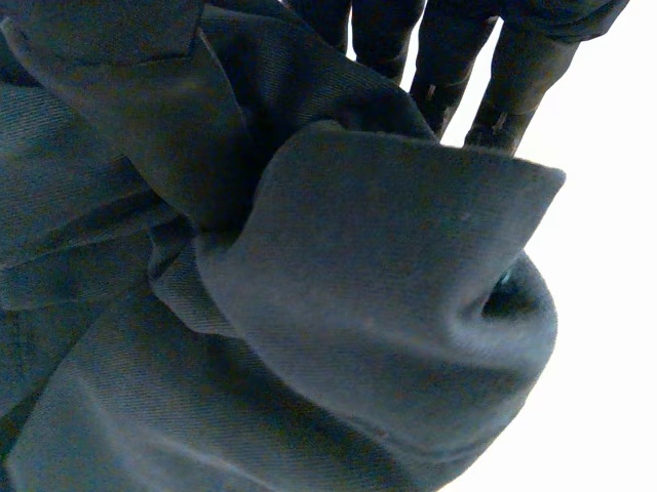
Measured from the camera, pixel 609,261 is 55 centimetres away.
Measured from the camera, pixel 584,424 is 49 centimetres away.
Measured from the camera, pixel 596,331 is 53 centimetres away.
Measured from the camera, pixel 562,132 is 61 centimetres away.
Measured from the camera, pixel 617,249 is 56 centimetres away.
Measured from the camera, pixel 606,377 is 51 centimetres away.
